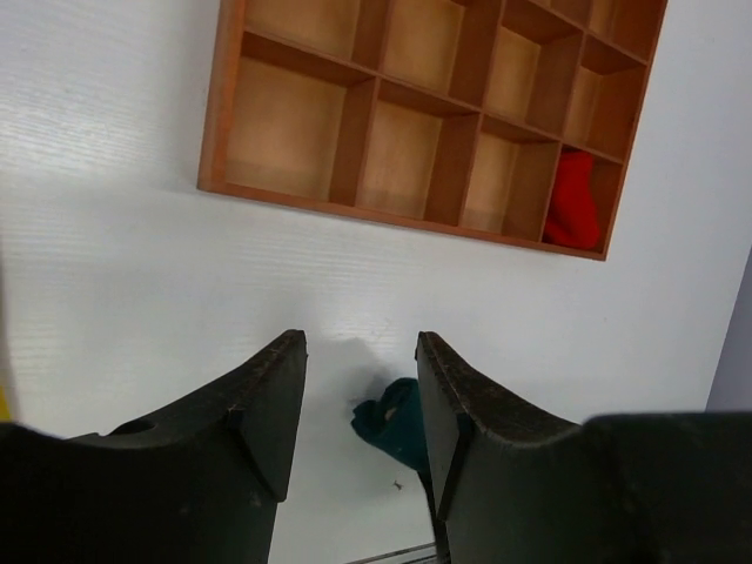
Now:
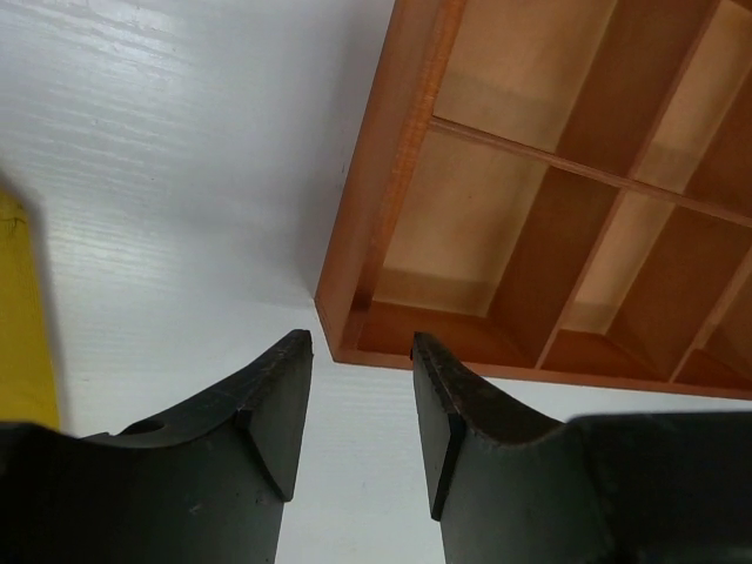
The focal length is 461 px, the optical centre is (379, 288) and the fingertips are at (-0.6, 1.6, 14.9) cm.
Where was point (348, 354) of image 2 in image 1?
[217, 186]
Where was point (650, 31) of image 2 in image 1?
out of view
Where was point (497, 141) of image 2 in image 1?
[296, 45]
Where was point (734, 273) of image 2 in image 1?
[475, 143]
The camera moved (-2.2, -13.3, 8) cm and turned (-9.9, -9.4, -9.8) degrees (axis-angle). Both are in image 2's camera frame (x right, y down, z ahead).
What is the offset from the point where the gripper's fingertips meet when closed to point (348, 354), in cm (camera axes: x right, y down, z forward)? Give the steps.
Match in image 1: (217, 186)
Lens distortion: small
Corrected for the turn = (217, 186) rotated by (9.9, 9.4, 9.8) degrees = (318, 84)
Disparity in y = 84 - 354 = -270 px
Pixels from centre = 84 - 288 = -204 px
Depth = (focal length * move down - pixels from centre * move ahead) / disparity = (461 * (-13.3) - (-204) * 8) / (-270) = (-6131.3 - (-1632)) / (-270) = -4499.3 / (-270) = 16.7 cm
Right of the camera = (x - centre x) * depth / focal length = (348 - 379) * 16.7 / 461 = -1.1 cm
Down from the camera = (y - centre y) * depth / focal length = (354 - 288) * 16.7 / 461 = 2.4 cm
From the fingertips = (right, down, depth) - fingertips = (-1.1, 2.4, 16.7) - (-0.6, 1.6, 14.9) = (-0.5, 0.8, 1.8) cm
Between the fingers? no
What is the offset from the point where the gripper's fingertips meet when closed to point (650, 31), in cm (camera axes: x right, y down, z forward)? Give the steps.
Match in image 1: out of view, so can't triangulate
Depth: about 17.0 cm
Right of the camera: about 10.1 cm
Down from the camera: about -9.6 cm
From the fingertips = (right, down, depth) - fingertips = (10.1, -9.6, 17.0) - (-0.6, 1.6, 14.9) = (10.7, -11.2, 2.1) cm
Between the fingers? no
